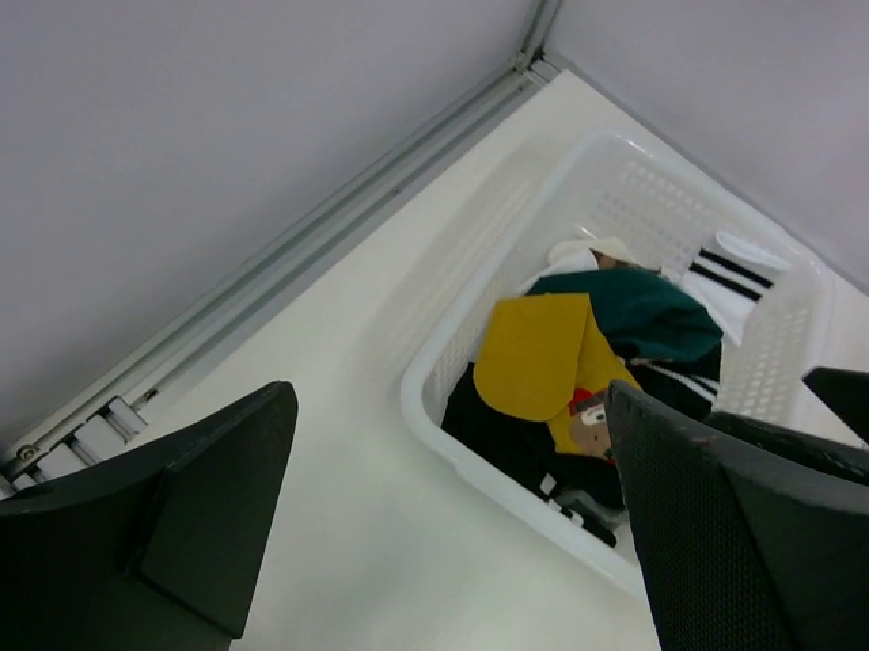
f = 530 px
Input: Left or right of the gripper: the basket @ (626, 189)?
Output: right
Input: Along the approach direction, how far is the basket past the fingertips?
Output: around 34.8 centimeters
